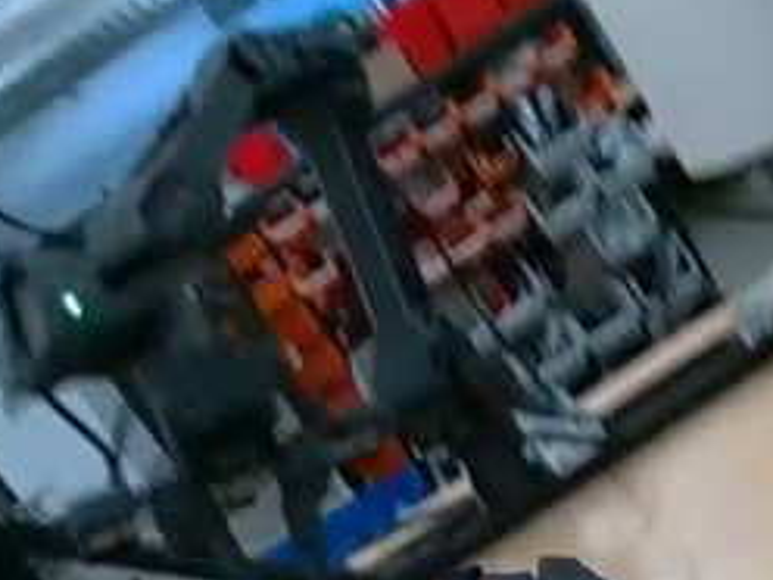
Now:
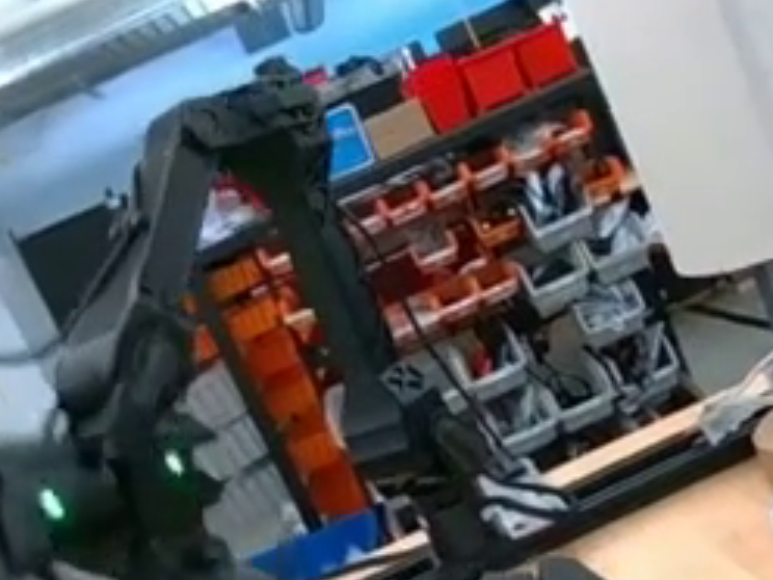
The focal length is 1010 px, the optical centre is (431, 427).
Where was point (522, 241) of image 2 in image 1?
[521, 171]
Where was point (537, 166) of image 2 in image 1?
[525, 90]
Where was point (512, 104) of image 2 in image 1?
[491, 31]
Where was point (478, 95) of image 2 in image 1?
[454, 27]
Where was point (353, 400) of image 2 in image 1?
[385, 349]
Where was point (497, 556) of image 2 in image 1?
[542, 492]
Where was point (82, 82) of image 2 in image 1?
[60, 86]
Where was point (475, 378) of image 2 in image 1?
[496, 314]
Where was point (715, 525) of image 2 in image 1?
[763, 426]
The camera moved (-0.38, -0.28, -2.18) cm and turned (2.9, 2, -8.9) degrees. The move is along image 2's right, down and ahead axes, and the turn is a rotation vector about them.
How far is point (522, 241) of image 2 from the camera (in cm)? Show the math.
Match in image 1: (521, 171)
Lens distortion: small
Without the rotation = (521, 171) rotated by (-2.9, -2, 8.9) degrees = (519, 239)
Shift in x = 519 - 522 = -3 px, too small to triangulate
Depth by eye ≈ 242.8 cm
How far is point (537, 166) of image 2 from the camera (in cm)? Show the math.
Match in image 1: (525, 90)
Lens distortion: small
Without the rotation = (525, 90) rotated by (-2.9, -2, 8.9) degrees = (535, 162)
Shift in y = 162 - 166 = -4 px, too small to triangulate
Depth by eye ≈ 237.6 cm
